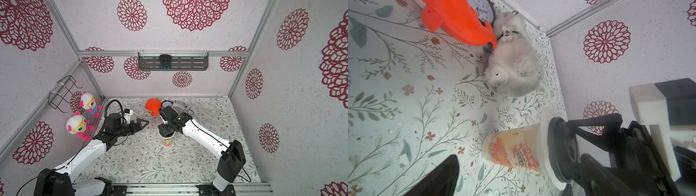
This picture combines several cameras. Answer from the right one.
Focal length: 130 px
How far to the side of the end effector does the black round lid at column 559, row 146 lie? Roughly is fine.
Answer: right by 2 in
In this wrist-cam shot, is the white plush dog at column 514, row 67 right of the fingers?
Answer: no
to reach the leak-proof paper at column 546, row 116 do the jaws go right?
Answer: yes
